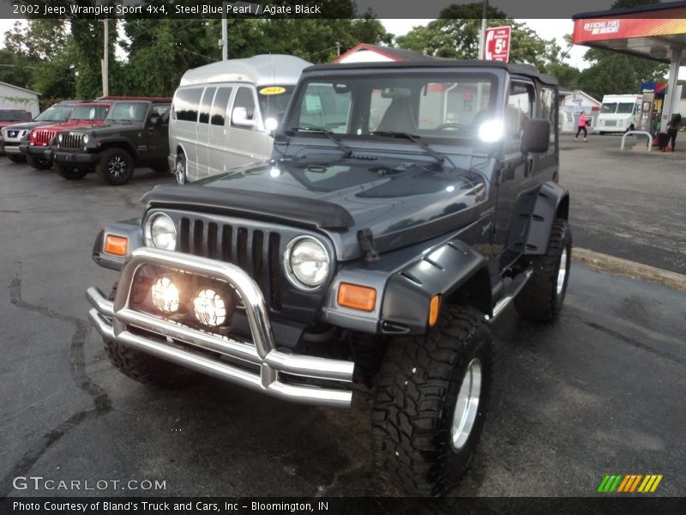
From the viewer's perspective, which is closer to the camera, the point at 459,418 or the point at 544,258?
the point at 459,418

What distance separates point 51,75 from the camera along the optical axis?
34.6m

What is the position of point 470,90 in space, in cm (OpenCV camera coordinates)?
(77, -101, 336)

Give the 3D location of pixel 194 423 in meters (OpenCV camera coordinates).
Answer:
(-0.79, 0.88, 2.95)

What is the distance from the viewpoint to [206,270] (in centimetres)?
221

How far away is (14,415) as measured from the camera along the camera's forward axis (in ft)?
9.86

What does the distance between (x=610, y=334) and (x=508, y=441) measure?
1.95 m

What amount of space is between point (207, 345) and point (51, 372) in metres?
1.80

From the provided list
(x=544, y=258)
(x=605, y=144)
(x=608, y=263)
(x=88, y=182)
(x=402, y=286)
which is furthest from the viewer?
(x=605, y=144)

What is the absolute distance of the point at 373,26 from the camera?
4681cm

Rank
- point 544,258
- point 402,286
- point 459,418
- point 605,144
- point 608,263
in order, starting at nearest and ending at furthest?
1. point 402,286
2. point 459,418
3. point 544,258
4. point 608,263
5. point 605,144

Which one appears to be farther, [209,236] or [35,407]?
[35,407]

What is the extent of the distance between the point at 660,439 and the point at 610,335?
150 cm

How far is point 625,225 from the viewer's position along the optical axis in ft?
26.4

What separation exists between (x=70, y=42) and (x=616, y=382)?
31.8m

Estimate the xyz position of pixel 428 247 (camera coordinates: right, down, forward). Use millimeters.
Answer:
(396, -46, 2580)

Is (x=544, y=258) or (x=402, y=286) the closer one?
(x=402, y=286)

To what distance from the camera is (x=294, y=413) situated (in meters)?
3.07

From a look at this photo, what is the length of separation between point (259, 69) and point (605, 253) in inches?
224

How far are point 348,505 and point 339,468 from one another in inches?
10.3

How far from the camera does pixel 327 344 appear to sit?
249cm

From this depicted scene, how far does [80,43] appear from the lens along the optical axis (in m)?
26.3

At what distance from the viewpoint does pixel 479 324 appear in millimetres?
2484
